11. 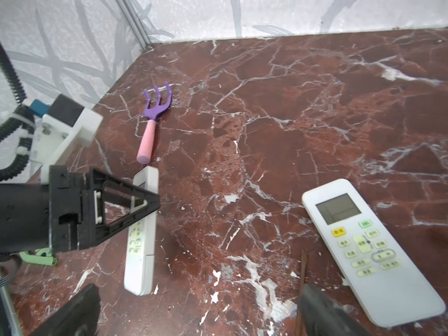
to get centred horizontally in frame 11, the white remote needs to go left.
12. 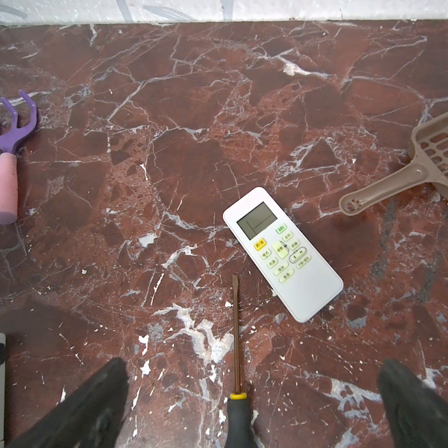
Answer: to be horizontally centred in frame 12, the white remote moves left.
